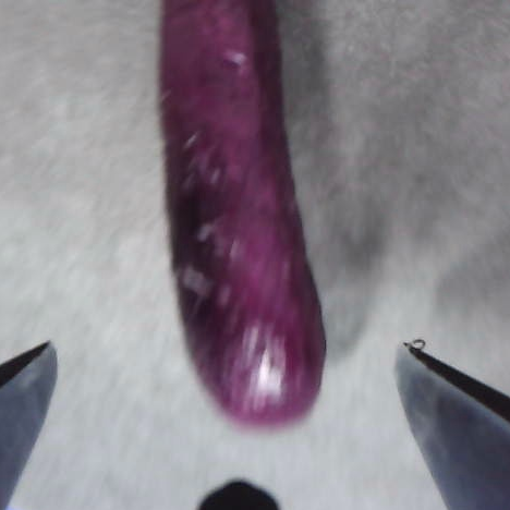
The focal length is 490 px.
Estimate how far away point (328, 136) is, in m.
0.151
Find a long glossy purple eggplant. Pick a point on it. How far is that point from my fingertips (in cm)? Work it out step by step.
Where the fingertips would meet: at (231, 354), depth ≈ 13.4 cm
Long glossy purple eggplant: at (246, 288), depth ≈ 12.9 cm
Forward = object depth - fingertip depth = 12.9 - 13.4 = -0.5 cm
Right of the fingertips ≈ 0.4 cm
Down from the fingertips ≈ -1.9 cm
Straight-line distance = sqrt(forward^2 + right^2 + down^2) = sqrt((-0.5)^2 + 0.4^2 + (-1.9)^2) = 2.0 cm
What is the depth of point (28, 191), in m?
0.176
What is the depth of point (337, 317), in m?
0.163
